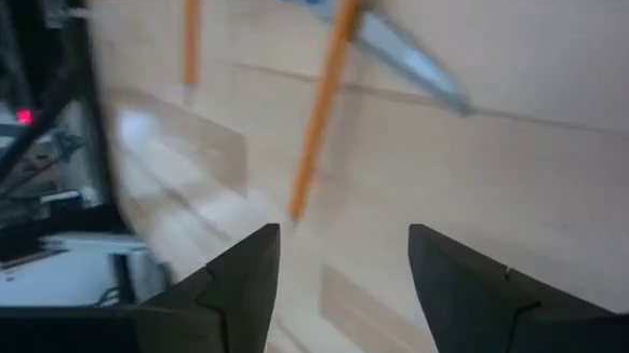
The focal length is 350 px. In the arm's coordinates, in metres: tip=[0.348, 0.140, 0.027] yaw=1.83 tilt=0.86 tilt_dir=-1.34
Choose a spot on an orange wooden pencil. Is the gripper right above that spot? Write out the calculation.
Orange wooden pencil: pixel (343, 18)
Where the gripper would land: (422, 199)
Offset right in the image ≈ -0.034 m
Offset up in the image ≈ 0.066 m
Image right, in the arm's axes = (cos(yaw), sin(yaw)) = (cos(1.83), sin(1.83)) = (-0.256, 0.967)
Image up, in the arm's axes = (-sin(yaw), cos(yaw)) = (-0.967, -0.256)
Move = offset right × image right + offset up × image up = -0.034 × (-0.256, 0.967) + 0.066 × (-0.967, -0.256) = (-0.055, -0.050) m
Goal = tip + move = (0.348, 0.140) + (-0.055, -0.050) = (0.293, 0.090) m
Distance to move = √((-0.055)² + (-0.050)²) = 0.074 m
Lined up (within 0.02 m)? 0.074 ≥ 0.02, so no
